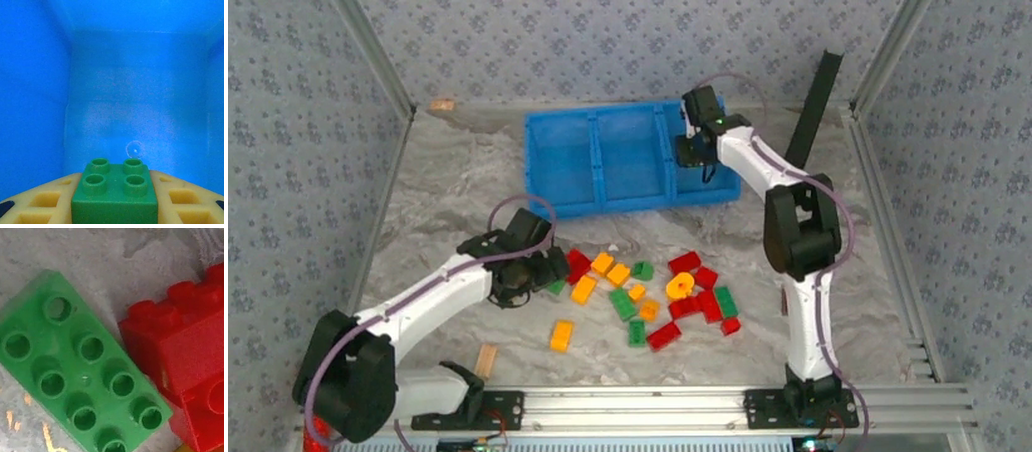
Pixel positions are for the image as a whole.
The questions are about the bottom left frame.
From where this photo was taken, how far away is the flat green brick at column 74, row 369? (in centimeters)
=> Around 12.4 centimeters
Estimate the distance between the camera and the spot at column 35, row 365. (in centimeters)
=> Around 11.9 centimeters
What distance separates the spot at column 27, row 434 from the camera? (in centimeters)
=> Around 14.3 centimeters
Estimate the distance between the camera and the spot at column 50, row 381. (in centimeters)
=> Around 12.4 centimeters
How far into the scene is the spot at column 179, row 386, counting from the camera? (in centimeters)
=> Around 12.4 centimeters
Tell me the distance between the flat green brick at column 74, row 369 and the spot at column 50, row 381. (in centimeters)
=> Around 0.9 centimeters
